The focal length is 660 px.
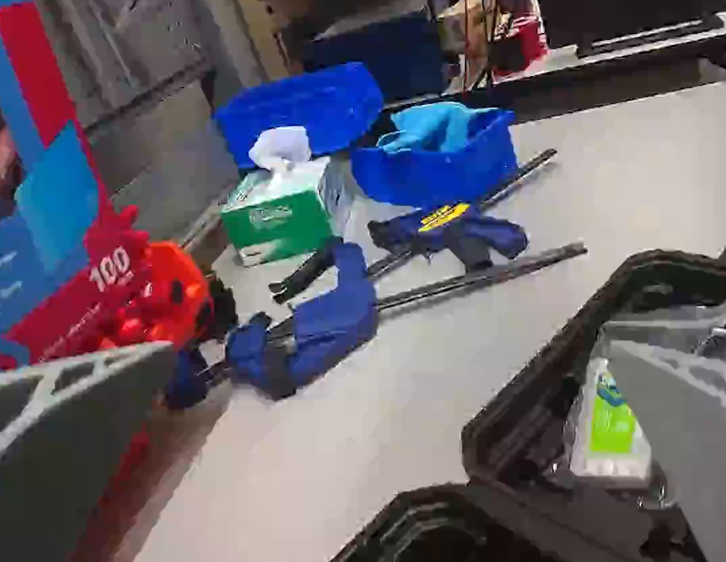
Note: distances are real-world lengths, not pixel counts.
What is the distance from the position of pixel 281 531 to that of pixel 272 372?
140 millimetres

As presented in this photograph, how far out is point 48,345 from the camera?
368 millimetres

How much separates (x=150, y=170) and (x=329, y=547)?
0.440m

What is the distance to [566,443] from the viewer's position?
373 millimetres

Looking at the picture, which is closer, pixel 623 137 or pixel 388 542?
pixel 388 542

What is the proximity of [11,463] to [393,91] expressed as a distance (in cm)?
100.2

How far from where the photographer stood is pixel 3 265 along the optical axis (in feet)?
1.118

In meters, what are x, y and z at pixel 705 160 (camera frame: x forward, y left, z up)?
(0.623, -0.344, 0.113)

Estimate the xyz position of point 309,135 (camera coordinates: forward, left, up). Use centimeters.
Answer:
(77.2, 6.4, 16.8)

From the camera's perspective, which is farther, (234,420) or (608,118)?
(608,118)

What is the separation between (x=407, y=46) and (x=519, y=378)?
733 millimetres

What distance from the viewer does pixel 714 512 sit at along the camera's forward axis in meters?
0.086

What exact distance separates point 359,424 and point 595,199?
0.329 metres

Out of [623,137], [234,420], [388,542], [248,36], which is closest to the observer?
[388,542]

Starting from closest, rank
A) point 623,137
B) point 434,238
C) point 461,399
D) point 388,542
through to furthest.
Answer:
point 388,542 < point 461,399 < point 434,238 < point 623,137

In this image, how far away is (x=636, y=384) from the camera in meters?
0.104

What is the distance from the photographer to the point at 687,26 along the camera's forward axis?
94.1cm

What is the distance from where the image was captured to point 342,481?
44.8 centimetres

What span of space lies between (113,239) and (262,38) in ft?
2.695

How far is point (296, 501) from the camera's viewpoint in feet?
1.465

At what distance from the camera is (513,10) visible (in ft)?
3.635

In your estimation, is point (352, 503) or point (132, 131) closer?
point (352, 503)

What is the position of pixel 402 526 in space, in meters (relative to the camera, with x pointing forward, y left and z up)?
(0.342, -0.020, -0.125)
